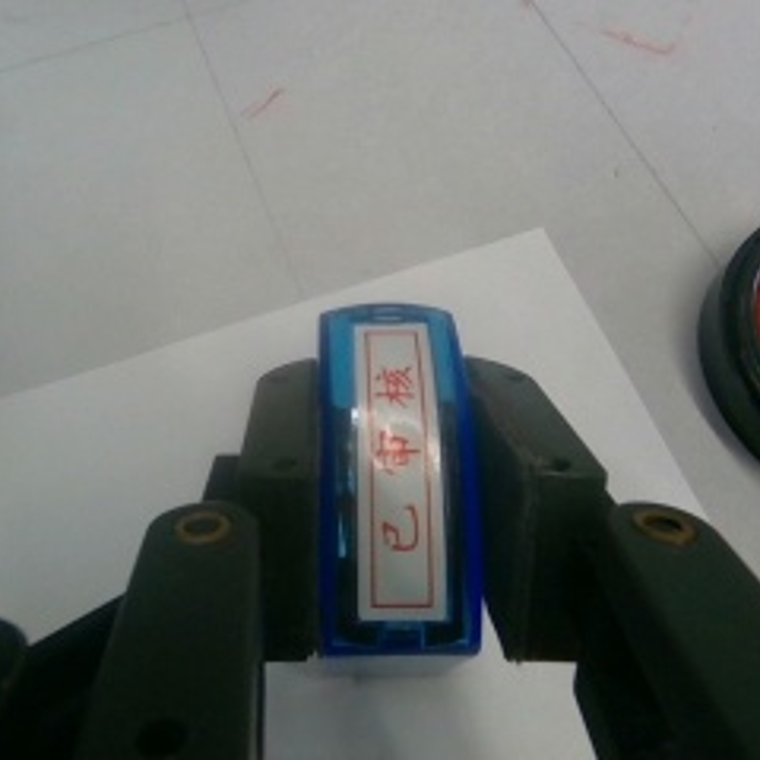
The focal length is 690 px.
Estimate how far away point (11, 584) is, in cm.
13.6
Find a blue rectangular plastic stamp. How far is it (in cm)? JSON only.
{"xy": [400, 593], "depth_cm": 8.3}
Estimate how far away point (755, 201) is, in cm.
16.4
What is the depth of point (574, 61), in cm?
18.3
